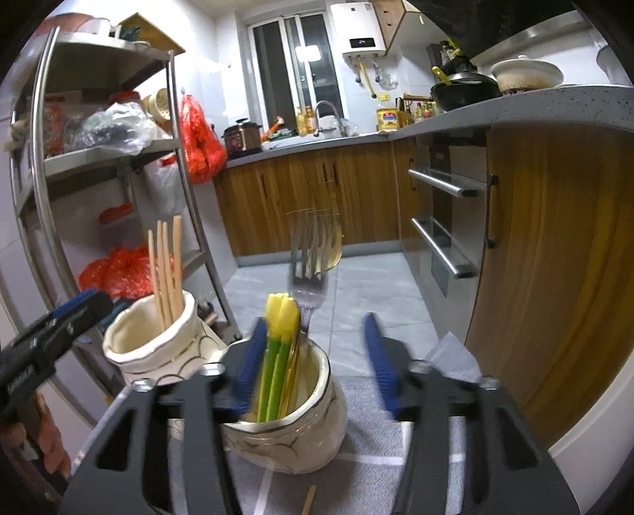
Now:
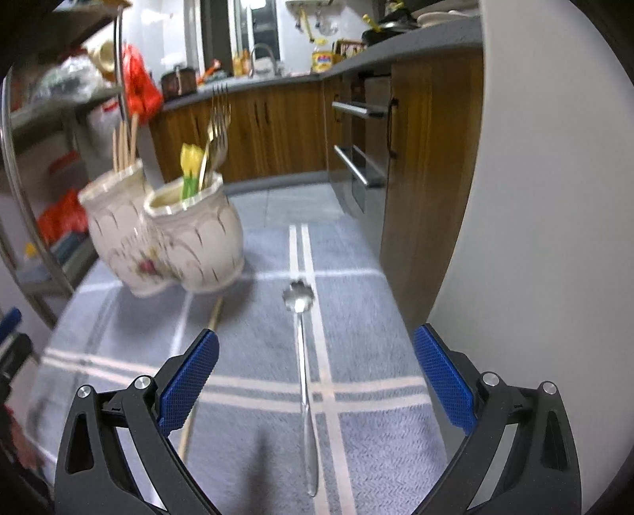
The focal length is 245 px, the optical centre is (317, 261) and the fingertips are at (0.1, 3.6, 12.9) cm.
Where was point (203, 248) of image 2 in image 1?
[298, 458]
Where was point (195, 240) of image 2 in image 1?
[287, 453]
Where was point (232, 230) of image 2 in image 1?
[336, 421]
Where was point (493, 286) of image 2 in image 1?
out of view
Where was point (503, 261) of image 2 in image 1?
out of view
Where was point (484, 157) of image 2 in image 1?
out of view
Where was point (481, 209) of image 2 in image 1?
out of view
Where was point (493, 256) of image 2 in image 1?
out of view
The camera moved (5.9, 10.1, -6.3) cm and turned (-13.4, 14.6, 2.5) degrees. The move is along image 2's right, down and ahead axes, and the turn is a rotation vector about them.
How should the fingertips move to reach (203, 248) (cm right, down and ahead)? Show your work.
Same point in image 1: (298, 458)
Lens distortion: too large to triangulate
Estimated depth ≈ 18.9 cm
Right of the camera ≈ -9.6 cm
Down from the camera ≈ -1.1 cm
Offset = (right, down, depth) − fingertips = (-9.6, -1.1, 18.9) − (0.1, 3.6, 12.9) = (-9.7, -4.7, 6.0) cm
Would the fingertips close on that exact spot? no
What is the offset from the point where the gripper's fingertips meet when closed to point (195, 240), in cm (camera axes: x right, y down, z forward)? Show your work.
Same point in image 1: (287, 453)
Lens distortion: too large to triangulate
Estimated depth ≈ 18.3 cm
Right of the camera ≈ -10.1 cm
Down from the camera ≈ -1.7 cm
Offset = (right, down, depth) − fingertips = (-10.1, -1.7, 18.3) − (0.1, 3.6, 12.9) = (-10.2, -5.3, 5.4) cm
Would the fingertips close on that exact spot? no
